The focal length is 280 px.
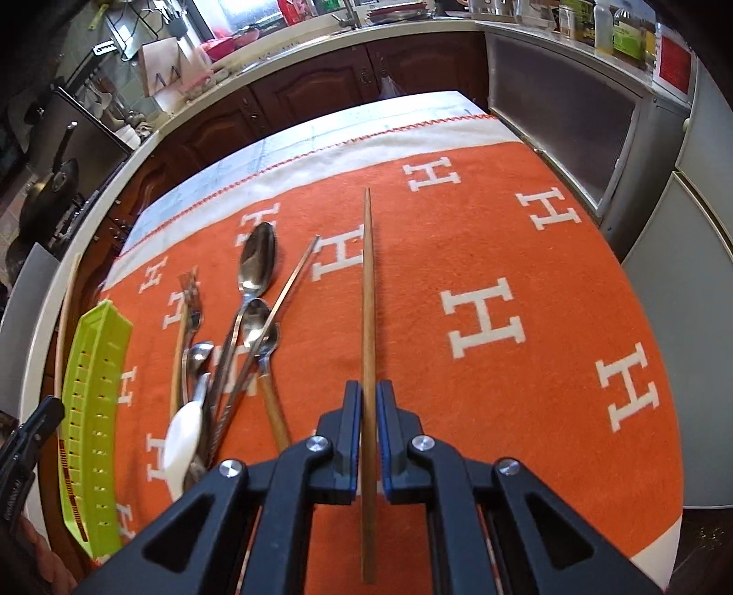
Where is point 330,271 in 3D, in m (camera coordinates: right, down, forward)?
(-0.027, -0.032, 0.203)

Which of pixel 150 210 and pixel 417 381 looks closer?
pixel 417 381

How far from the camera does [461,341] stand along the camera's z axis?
156 mm

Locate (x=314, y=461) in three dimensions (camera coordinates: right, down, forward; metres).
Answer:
(-0.015, 0.041, 0.071)

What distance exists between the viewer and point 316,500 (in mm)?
65

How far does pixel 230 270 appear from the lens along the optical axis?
23.5cm

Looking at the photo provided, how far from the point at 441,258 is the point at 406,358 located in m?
0.07

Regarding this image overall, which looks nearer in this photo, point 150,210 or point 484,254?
point 484,254

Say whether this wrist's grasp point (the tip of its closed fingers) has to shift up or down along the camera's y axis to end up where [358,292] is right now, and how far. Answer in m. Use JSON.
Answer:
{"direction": "up", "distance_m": 0.052}

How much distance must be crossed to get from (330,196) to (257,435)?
0.696 feet

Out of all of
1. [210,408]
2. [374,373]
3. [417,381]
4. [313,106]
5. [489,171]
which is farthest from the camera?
[313,106]

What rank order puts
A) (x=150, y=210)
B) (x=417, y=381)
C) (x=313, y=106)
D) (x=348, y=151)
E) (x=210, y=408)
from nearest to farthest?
(x=417, y=381) < (x=210, y=408) < (x=348, y=151) < (x=150, y=210) < (x=313, y=106)

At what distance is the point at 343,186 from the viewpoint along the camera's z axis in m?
0.25

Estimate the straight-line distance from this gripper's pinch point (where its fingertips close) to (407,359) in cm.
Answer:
4.0

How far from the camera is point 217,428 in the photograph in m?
0.16

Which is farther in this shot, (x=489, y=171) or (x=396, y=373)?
(x=489, y=171)

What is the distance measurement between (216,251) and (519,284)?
0.902 feet

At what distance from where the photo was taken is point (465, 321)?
0.527 feet

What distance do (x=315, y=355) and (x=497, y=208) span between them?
0.17 m

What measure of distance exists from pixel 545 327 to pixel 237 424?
0.679 ft

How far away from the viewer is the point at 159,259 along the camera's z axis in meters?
0.29

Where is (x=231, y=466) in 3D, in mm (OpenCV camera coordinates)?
(-38, 42, 63)

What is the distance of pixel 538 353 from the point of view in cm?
14.0

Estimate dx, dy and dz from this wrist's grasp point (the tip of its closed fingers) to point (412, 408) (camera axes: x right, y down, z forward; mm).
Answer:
(24, 14, 17)

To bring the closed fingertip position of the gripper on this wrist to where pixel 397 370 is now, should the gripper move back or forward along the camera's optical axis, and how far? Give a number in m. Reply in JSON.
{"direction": "forward", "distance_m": 0.029}

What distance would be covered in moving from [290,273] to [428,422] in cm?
14.8

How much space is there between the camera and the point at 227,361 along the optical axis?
18.7 cm
